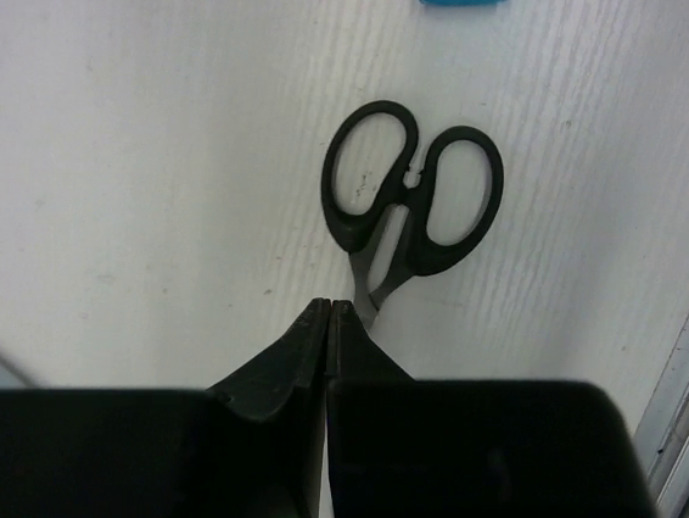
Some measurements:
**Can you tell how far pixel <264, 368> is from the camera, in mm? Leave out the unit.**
90

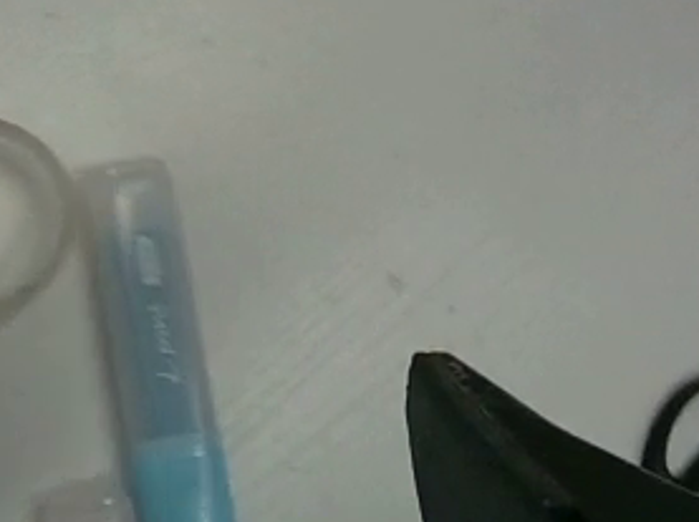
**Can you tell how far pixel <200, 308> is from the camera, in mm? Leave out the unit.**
267

